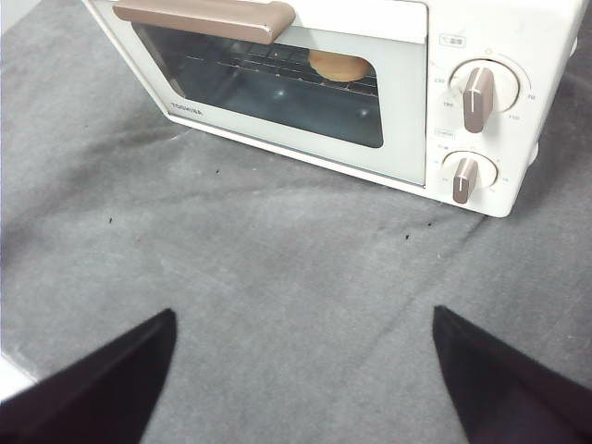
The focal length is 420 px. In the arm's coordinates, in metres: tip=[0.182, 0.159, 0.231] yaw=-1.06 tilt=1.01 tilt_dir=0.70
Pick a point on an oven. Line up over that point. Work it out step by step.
Oven: at (407, 83)
Where the gripper would land: (389, 433)
Gap right in the picture ≈ 0.047 m
Gap up in the picture ≈ 0.172 m
Picture right, in the arm's axes = (cos(yaw), sin(yaw)) = (cos(-1.06), sin(-1.06)) = (0.489, -0.872)
Picture up, in the arm's axes = (-sin(yaw), cos(yaw)) = (0.872, 0.489)
Move = gap right × picture right + gap up × picture up = 0.047 × (0.489, -0.872) + 0.172 × (0.872, 0.489) = (0.173, 0.043) m
Goal = tip + move = (0.182, 0.159) + (0.173, 0.043) = (0.355, 0.202) m
Distance to move = √(0.173² + 0.043²) = 0.178 m
Lined up to begin with (within 0.02 m)? 0.178 ≥ 0.02, so no
